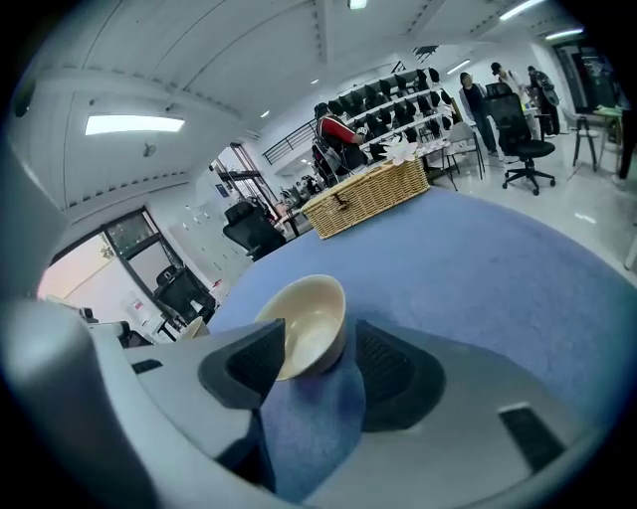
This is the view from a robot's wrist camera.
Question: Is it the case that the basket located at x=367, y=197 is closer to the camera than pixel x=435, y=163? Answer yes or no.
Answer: Yes.

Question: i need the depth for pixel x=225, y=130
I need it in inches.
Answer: 85.5 inches.

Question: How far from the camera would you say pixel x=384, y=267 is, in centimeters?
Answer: 20.4 centimeters.

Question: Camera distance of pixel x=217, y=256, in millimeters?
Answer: 2503 millimeters.

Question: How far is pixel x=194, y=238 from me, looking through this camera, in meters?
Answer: 2.188 meters.

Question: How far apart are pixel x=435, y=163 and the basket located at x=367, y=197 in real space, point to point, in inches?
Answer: 90.4 inches.

